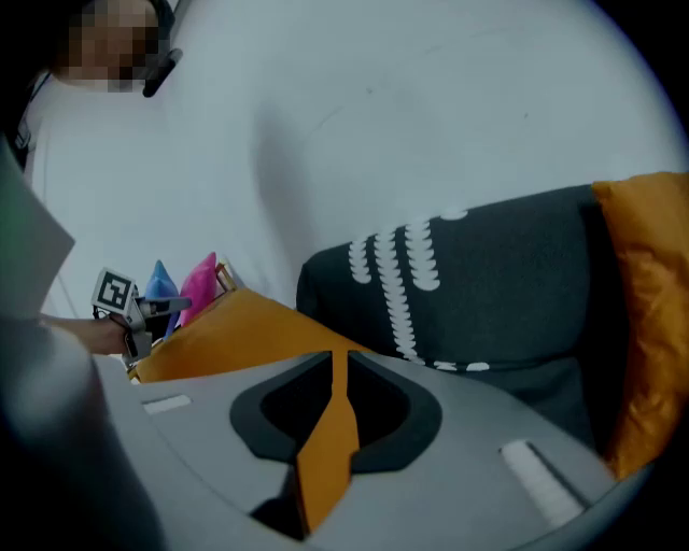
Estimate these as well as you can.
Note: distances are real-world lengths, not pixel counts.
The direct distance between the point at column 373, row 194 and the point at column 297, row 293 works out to 32.8 cm.
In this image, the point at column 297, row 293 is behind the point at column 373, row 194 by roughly 14.9 cm.
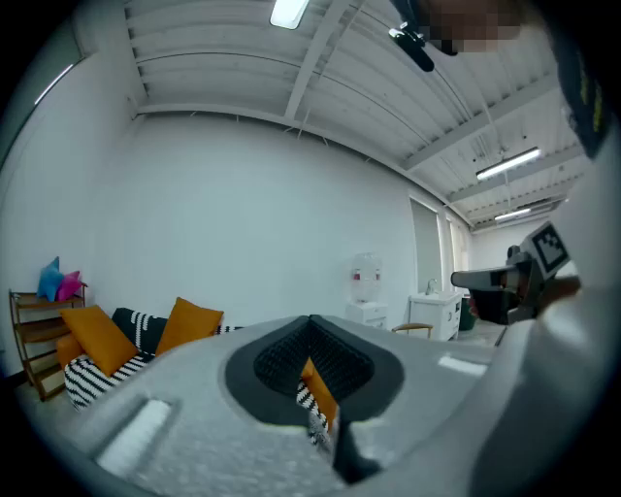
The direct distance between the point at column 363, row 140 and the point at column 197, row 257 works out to 232.1 cm.
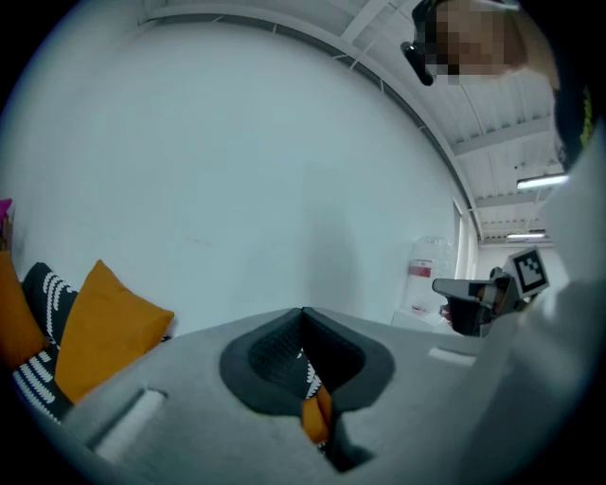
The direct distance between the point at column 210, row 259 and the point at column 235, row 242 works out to 9.7 cm.
